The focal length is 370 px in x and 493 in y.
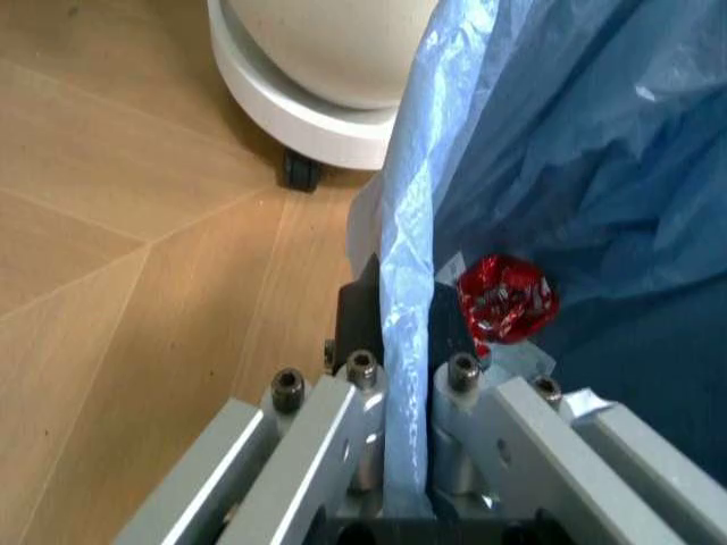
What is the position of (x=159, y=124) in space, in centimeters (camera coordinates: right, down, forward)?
(-26.8, -15.0, 48.9)

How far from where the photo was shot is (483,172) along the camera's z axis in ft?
0.676

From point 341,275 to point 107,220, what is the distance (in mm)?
282

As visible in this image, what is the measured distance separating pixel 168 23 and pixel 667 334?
654mm

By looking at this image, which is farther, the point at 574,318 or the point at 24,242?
the point at 24,242

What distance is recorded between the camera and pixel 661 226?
0.188 m

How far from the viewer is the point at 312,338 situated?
0.424 m

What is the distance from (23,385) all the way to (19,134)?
9.47 inches

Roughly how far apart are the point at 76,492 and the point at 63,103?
363 mm

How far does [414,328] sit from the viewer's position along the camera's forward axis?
9.5 cm

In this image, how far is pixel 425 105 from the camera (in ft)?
0.338

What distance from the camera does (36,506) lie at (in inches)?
13.17

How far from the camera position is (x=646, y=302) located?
0.205 metres

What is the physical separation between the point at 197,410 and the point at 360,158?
0.273 m

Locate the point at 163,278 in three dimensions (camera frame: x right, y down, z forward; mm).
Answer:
(-228, 4, 423)

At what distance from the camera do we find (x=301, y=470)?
0.218 ft

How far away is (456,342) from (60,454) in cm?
41.6

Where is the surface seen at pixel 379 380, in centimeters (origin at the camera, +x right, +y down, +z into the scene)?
(0.5, 2.1, 9.5)

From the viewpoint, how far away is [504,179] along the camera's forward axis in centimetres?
21.4

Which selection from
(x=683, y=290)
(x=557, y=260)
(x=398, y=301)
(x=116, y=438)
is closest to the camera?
(x=398, y=301)

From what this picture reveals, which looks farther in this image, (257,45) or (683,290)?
(257,45)

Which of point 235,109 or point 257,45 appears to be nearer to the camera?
point 257,45

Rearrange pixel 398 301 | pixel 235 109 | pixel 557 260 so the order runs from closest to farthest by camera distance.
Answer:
pixel 398 301 < pixel 557 260 < pixel 235 109
